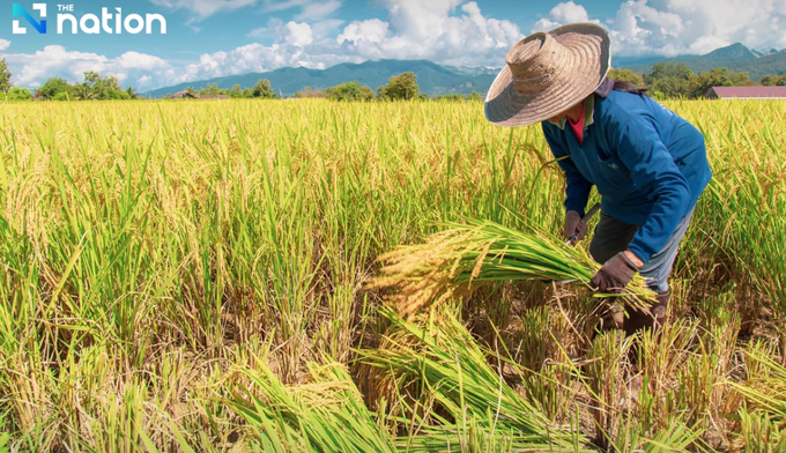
The harvested rice bundle near [486, 266] — depth?
Roughly 5.6 ft.
What's the distance to the straw hat from the camera position?
Roughly 5.7 ft.
Depth estimate for the blue jacket, please.
Roughly 5.6 ft.
